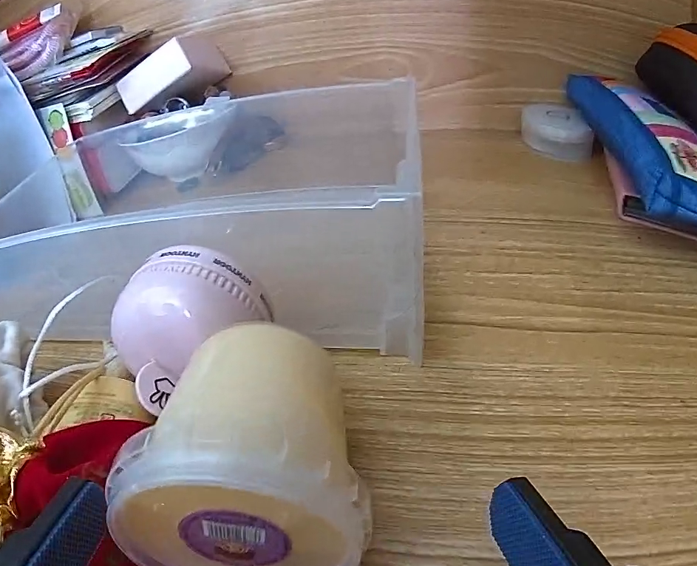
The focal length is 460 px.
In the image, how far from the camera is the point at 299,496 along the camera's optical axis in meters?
0.08

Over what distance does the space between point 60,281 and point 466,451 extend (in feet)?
0.62

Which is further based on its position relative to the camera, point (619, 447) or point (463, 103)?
point (463, 103)

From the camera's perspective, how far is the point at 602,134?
269 millimetres

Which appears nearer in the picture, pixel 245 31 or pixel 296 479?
pixel 296 479

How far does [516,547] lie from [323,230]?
10.6 centimetres

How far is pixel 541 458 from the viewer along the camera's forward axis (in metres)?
0.14

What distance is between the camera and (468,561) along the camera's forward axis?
11.5 cm

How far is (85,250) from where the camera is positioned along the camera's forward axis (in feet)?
0.55

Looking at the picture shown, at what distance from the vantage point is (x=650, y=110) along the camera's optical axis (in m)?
0.23

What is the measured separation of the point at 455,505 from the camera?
0.429 ft

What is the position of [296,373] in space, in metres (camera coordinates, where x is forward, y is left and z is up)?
(0.118, 0.014, -0.024)

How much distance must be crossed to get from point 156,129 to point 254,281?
19.5 centimetres

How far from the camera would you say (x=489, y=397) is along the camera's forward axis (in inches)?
6.44

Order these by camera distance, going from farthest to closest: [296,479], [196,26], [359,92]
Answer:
[196,26] → [359,92] → [296,479]

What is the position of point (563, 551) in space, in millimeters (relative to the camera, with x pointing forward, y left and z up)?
(69, -43, -48)

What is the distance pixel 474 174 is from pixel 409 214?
19.6 centimetres

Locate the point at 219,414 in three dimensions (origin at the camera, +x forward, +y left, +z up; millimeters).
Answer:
(96, 29, -29)

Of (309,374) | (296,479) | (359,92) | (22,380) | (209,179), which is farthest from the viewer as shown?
(209,179)

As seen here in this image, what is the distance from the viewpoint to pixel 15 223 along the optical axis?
0.24 meters

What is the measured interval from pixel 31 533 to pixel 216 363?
0.214 ft

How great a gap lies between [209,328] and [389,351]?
75 mm

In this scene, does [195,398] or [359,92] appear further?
[359,92]
